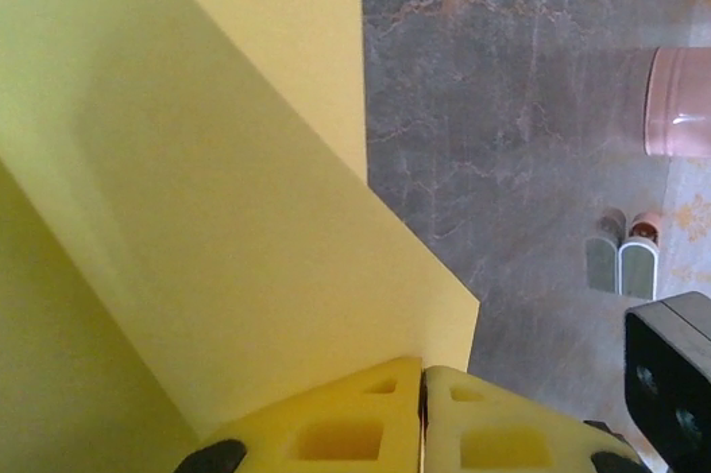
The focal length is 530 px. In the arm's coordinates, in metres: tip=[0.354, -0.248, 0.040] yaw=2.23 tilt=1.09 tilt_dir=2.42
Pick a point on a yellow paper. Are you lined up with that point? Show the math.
Yellow paper: at (255, 272)
Going straight down, the gripper lands at: (306, 356)
Gap right in the image ≈ -0.024 m
Gap up in the image ≈ 0.030 m
Image right, in the arm's axes = (cos(yaw), sin(yaw)) = (cos(2.23), sin(2.23)) = (-0.612, 0.790)
Image up, in the arm's axes = (-sin(yaw), cos(yaw)) = (-0.790, -0.612)
Move = gap right × image right + gap up × image up = -0.024 × (-0.612, 0.790) + 0.030 × (-0.790, -0.612) = (-0.009, -0.037) m
New position = tip + move = (0.354, -0.248) + (-0.009, -0.037) = (0.345, -0.285) m
Distance to move = √((-0.009)² + (-0.037)²) = 0.038 m
Lined up (within 0.02 m)? 0.038 ≥ 0.02, so no
